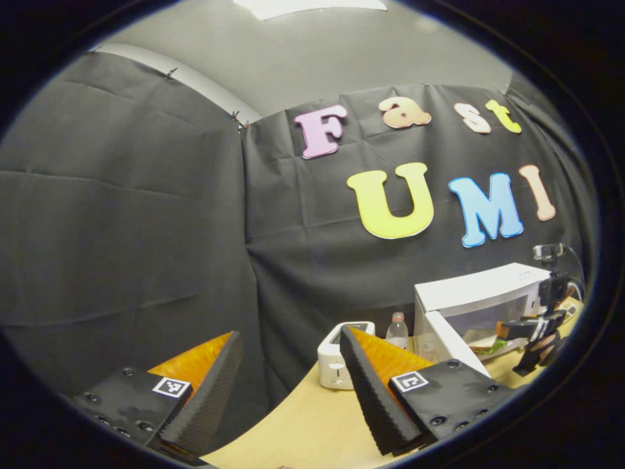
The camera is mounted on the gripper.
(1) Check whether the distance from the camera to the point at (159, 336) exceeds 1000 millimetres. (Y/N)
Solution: N
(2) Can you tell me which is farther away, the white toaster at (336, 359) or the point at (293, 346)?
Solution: point at (293, 346)
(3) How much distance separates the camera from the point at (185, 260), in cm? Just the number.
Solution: 58.4
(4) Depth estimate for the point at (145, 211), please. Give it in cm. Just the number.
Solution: 48.4
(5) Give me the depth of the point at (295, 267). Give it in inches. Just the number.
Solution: 33.9
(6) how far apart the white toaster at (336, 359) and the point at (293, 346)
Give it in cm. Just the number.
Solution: 48.1
